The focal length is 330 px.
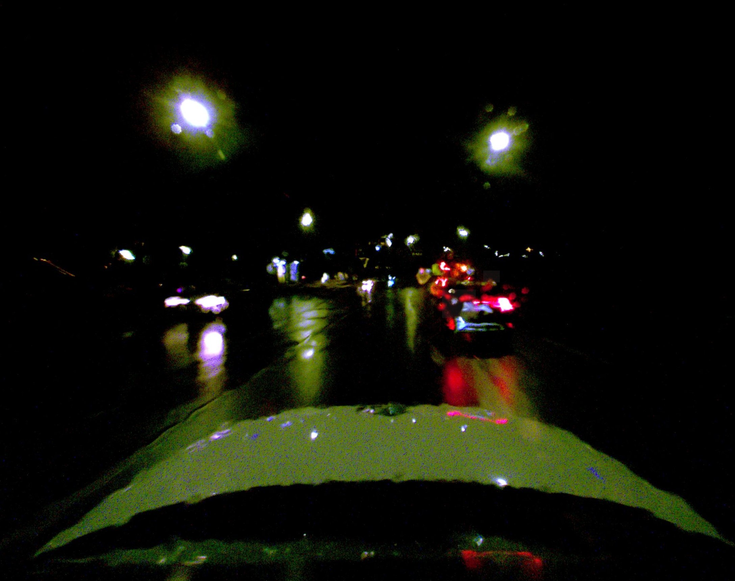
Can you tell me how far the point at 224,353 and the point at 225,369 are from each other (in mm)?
1542

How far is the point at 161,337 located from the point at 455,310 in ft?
26.2

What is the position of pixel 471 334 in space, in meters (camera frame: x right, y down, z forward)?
(2.39, 0.99, 7.38)

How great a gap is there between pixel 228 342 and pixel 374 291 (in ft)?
158

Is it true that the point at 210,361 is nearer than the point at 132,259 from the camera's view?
Yes

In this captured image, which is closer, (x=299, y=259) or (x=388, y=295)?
(x=299, y=259)

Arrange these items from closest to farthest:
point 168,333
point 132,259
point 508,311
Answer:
point 508,311 → point 168,333 → point 132,259

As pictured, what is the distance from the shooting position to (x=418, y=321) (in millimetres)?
12705

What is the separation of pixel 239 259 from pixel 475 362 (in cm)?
6497

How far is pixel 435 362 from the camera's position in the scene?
254 inches

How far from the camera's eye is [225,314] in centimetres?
1427

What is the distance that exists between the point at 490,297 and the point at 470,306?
1.61 feet

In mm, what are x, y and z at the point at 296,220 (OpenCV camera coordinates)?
(-8400, -8322, 39431)

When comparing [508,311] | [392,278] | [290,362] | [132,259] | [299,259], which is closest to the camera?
[290,362]

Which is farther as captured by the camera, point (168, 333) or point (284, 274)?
point (284, 274)

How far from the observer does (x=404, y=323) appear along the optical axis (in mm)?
11920

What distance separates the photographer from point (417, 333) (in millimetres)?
9825

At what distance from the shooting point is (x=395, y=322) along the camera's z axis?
12.2 metres

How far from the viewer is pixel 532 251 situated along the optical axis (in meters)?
19.8

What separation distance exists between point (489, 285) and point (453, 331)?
1356mm

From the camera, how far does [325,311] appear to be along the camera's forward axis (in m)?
16.9

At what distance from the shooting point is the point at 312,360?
669 cm

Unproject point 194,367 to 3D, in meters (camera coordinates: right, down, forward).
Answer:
(-3.15, 1.39, 6.18)
